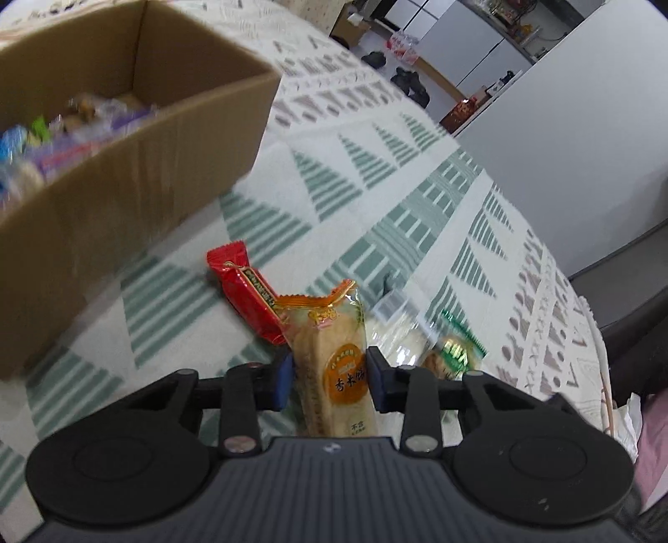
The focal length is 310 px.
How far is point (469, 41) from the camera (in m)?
1.699
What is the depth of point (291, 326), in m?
0.135
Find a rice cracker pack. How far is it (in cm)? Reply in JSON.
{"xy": [331, 359], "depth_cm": 12.7}
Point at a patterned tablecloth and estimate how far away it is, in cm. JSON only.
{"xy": [375, 176], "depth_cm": 30.8}
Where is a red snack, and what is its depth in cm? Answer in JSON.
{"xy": [246, 292], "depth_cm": 16.1}
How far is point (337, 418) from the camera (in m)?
0.126
